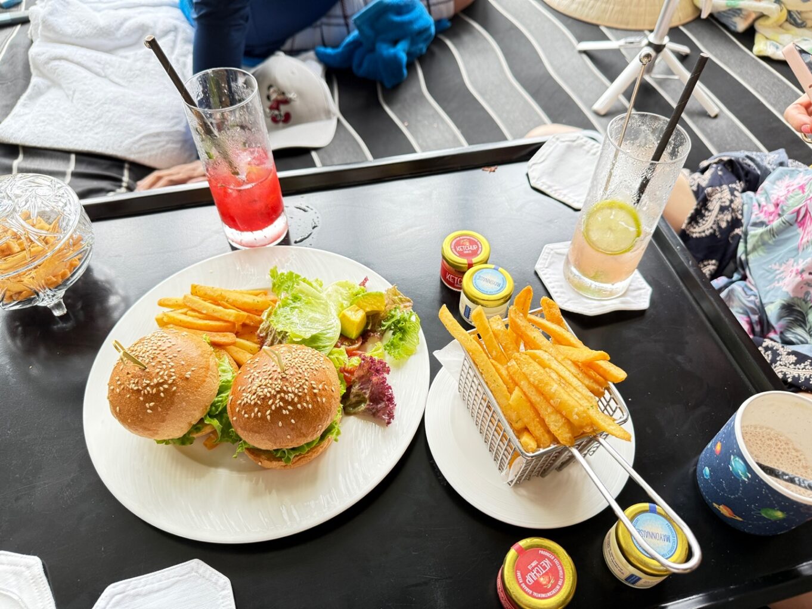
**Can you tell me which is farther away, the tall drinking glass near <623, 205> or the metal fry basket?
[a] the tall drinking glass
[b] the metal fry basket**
[a] the tall drinking glass

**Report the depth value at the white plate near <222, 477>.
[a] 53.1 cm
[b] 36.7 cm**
[a] 53.1 cm

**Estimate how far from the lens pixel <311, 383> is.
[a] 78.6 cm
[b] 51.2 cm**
[b] 51.2 cm

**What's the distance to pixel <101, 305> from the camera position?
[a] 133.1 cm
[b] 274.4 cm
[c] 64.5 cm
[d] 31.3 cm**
[c] 64.5 cm

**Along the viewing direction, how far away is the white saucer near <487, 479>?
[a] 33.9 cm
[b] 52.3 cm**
[b] 52.3 cm

